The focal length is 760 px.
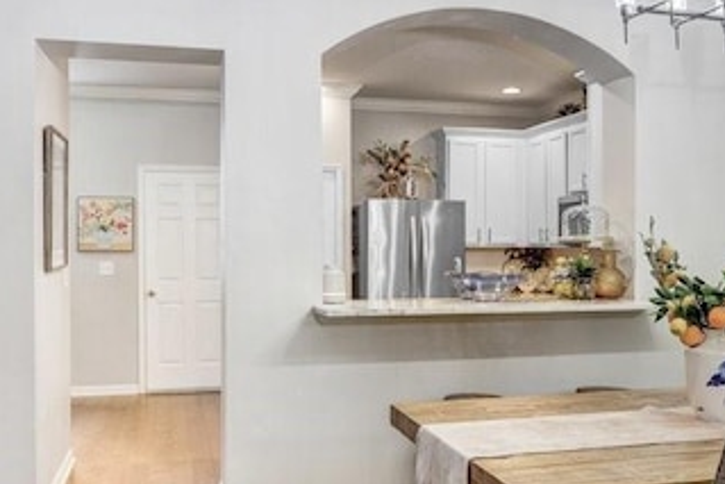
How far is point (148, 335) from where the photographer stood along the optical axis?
643cm

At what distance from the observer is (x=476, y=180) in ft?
22.1

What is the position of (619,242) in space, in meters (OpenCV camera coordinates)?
(1.41, 0.00, 4.18)

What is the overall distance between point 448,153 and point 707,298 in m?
4.50

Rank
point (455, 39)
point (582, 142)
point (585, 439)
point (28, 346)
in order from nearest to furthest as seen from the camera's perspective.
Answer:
point (585, 439) → point (28, 346) → point (455, 39) → point (582, 142)

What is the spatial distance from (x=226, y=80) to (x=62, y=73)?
1061 mm

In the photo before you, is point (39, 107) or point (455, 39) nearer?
point (39, 107)

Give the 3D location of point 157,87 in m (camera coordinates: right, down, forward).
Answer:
(-1.68, -1.27, 6.23)

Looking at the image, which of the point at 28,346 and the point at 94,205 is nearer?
the point at 28,346

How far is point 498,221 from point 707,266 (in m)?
2.73

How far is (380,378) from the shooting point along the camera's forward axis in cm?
374

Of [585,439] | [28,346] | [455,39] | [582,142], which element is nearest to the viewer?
[585,439]

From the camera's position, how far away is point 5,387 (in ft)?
10.9

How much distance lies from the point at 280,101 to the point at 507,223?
143 inches

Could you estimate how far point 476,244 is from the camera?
6.69 m

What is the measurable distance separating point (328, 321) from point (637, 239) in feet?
5.73

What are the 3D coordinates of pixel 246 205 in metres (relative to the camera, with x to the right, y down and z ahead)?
(-0.54, -0.17, 3.56)

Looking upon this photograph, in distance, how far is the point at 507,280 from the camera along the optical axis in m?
4.02

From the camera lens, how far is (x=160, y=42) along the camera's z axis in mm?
3452

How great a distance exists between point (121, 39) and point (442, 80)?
3.35m

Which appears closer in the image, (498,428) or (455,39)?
(498,428)

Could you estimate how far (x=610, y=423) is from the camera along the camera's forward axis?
91.4 inches

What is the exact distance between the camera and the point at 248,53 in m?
3.56
